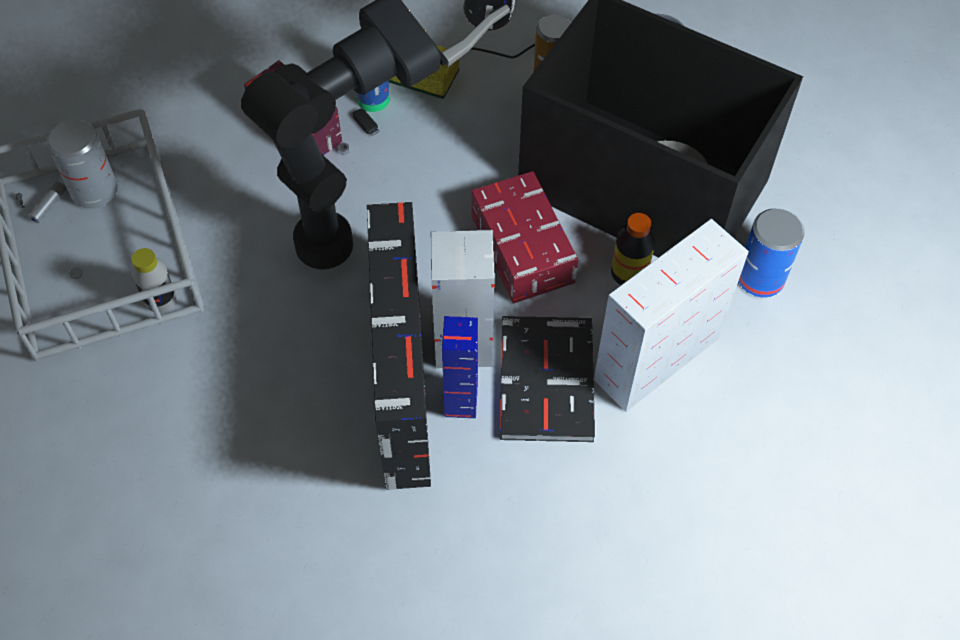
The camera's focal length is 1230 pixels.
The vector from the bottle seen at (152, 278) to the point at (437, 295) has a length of 0.40 m.
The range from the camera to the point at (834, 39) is 1.91 m.
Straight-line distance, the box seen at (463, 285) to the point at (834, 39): 0.84 m.
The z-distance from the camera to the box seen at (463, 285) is 1.43 m.
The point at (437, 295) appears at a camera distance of 1.45 m.
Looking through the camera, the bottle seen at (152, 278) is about 1.58 m away.
